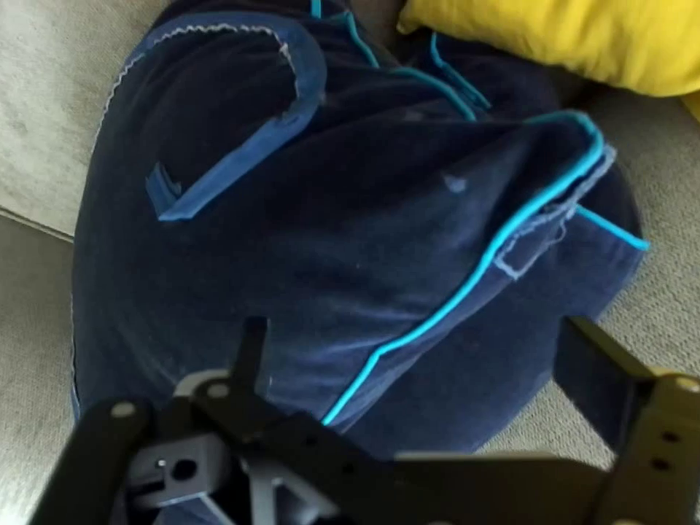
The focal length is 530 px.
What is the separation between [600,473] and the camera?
94 millimetres

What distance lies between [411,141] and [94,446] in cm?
16.5

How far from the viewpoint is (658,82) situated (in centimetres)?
35.8

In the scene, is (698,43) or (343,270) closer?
(343,270)

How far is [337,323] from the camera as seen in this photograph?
0.23m

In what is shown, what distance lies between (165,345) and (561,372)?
0.20 m

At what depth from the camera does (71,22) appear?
0.48 meters

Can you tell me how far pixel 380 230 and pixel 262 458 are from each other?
13.8 cm

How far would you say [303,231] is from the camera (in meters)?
0.23

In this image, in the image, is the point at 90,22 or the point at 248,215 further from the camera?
the point at 90,22

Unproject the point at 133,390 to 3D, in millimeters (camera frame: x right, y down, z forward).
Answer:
(-130, 77, 312)

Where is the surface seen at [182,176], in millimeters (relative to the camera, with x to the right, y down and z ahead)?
(-84, -43, 264)

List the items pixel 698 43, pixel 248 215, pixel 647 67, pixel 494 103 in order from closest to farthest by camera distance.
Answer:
pixel 248 215 < pixel 698 43 < pixel 647 67 < pixel 494 103

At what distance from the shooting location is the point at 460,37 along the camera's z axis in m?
0.43

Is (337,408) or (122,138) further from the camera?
(122,138)

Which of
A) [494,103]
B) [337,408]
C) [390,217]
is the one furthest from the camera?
[494,103]

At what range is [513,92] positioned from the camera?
0.42 meters

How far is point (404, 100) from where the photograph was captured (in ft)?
0.77

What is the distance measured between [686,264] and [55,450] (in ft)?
2.00

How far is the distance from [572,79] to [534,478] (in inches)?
17.29

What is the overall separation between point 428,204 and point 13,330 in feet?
1.79

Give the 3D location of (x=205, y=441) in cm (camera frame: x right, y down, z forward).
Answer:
(-2.9, 3.6, 10.7)

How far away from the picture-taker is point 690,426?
0.323 feet
